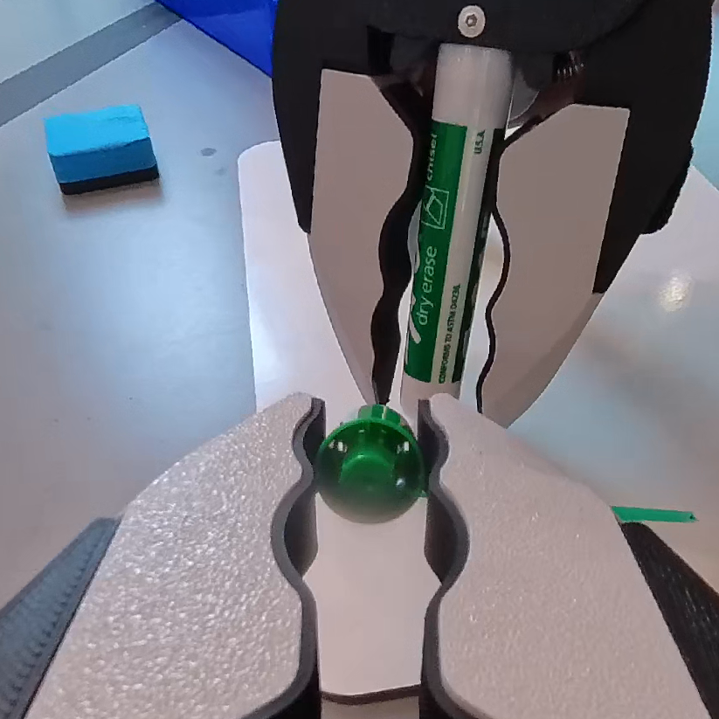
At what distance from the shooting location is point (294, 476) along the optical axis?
0.10 m

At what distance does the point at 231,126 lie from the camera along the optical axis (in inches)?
17.15

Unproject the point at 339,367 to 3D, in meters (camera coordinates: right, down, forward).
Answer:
(-0.007, 0.005, 0.263)

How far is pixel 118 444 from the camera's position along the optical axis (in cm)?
23.8

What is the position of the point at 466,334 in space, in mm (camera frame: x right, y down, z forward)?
(28, -5, 188)

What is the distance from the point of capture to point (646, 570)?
0.275 feet

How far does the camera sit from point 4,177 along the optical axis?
0.40 metres

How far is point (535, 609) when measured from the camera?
0.08m

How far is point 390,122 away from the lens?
176 millimetres

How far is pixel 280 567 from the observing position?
0.278 feet

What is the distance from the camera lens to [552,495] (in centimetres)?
9.7
